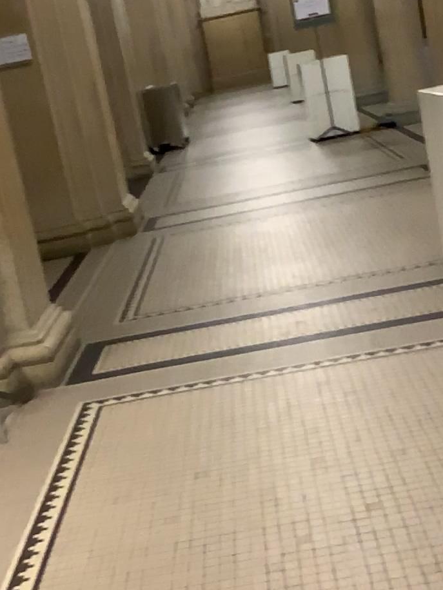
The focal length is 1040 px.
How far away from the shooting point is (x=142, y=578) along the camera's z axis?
291cm

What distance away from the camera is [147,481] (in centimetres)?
355

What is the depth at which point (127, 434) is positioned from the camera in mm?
4031

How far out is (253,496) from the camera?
328 cm

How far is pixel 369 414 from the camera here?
377 cm

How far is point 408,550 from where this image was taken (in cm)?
279
